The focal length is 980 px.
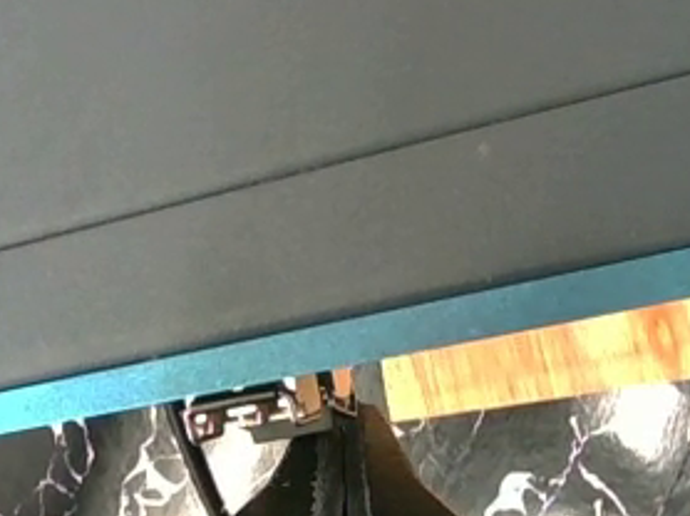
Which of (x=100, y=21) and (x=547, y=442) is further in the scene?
(x=547, y=442)

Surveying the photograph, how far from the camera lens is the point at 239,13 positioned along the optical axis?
10.3cm

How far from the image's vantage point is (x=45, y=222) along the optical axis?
0.108m

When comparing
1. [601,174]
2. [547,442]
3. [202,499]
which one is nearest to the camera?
[601,174]

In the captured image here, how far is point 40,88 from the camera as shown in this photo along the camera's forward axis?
0.109 meters

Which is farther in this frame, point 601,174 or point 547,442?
point 547,442

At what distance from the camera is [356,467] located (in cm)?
11.6

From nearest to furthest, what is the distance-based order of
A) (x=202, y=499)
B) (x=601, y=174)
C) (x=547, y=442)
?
(x=601, y=174) → (x=547, y=442) → (x=202, y=499)

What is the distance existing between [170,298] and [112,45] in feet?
0.093

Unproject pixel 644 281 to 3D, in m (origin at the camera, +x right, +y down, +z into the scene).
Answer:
(0.028, 0.002, 0.091)

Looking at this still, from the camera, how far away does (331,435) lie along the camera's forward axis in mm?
127

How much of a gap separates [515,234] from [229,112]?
0.107ft

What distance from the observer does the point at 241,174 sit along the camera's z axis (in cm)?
10.2

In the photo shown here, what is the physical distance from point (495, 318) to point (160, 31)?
0.047 meters

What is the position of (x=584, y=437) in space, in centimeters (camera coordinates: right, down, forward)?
(9.9, 7.5, 39.9)

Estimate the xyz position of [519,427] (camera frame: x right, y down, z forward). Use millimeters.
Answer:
(73, 72, 405)

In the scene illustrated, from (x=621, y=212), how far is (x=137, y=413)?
382 mm

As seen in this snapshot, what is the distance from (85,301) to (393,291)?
34mm

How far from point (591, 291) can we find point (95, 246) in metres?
0.053

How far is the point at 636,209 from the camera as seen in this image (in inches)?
3.56

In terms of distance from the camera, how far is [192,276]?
103mm

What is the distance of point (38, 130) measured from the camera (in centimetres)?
10.9
